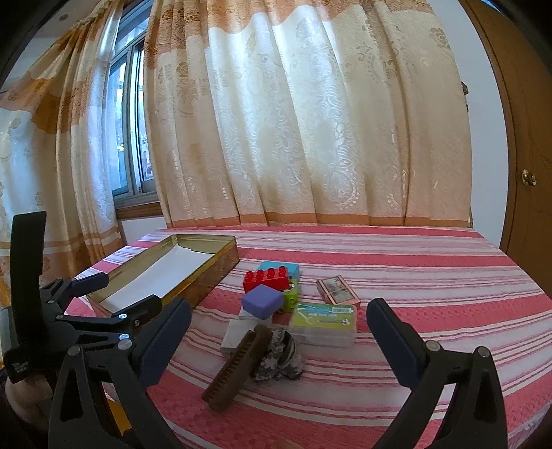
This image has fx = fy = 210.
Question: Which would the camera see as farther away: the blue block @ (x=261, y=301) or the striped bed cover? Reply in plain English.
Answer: The striped bed cover.

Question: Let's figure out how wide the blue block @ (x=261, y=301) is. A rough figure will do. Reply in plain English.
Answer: About 0.04 metres, judging by the image.

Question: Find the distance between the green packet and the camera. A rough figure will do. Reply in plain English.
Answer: About 0.23 metres.

